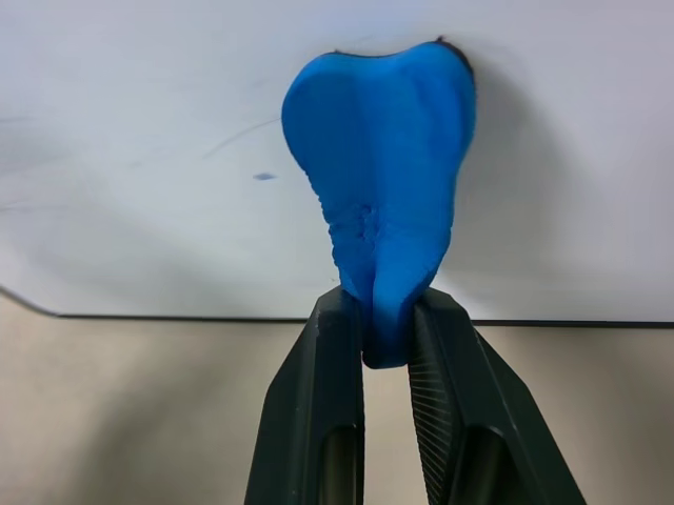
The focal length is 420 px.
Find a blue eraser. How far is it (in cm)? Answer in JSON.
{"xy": [377, 128], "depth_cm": 7.4}
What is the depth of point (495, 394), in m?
0.064
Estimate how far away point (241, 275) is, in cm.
14.5
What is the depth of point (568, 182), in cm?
9.1
